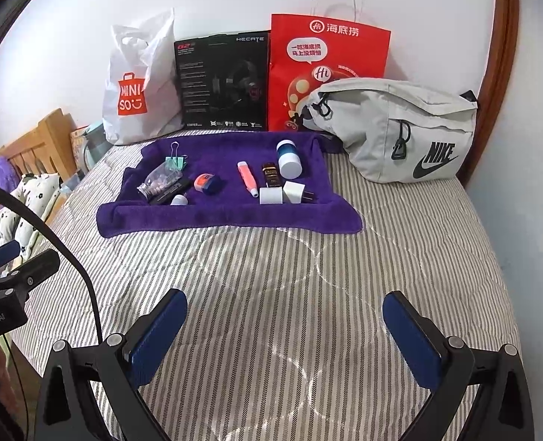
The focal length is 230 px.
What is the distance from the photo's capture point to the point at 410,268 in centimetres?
26.1

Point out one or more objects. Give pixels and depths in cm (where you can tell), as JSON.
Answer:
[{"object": "orange-blue sharpener", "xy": [207, 183], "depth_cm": 34.2}, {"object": "purple towel", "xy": [221, 221], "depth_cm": 30.3}, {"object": "grey Nike pouch", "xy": [397, 127], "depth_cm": 29.9}, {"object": "clear jar", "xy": [159, 181]}, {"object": "white-capped blue bottle", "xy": [289, 158], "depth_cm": 35.6}, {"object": "pink marker", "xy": [247, 178], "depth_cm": 35.9}]

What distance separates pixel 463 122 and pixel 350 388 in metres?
0.513

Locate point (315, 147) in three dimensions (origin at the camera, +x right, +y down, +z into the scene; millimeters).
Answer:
(77, -129, 389)

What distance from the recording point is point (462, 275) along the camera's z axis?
0.807 feet

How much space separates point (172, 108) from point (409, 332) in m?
0.585

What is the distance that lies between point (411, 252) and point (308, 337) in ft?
0.626

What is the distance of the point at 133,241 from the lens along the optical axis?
295 mm

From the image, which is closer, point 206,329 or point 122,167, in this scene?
point 206,329

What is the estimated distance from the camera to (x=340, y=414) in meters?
0.153

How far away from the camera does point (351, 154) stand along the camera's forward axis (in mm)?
389

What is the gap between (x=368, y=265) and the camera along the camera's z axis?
0.885 feet

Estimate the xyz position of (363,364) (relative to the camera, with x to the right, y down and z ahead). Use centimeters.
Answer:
(9.1, 14.7, 18.7)

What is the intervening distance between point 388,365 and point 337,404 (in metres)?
0.068

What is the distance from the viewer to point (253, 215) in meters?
0.296

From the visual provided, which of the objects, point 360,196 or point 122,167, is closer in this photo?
point 360,196

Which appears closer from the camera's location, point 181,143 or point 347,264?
point 347,264

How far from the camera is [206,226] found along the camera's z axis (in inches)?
12.11
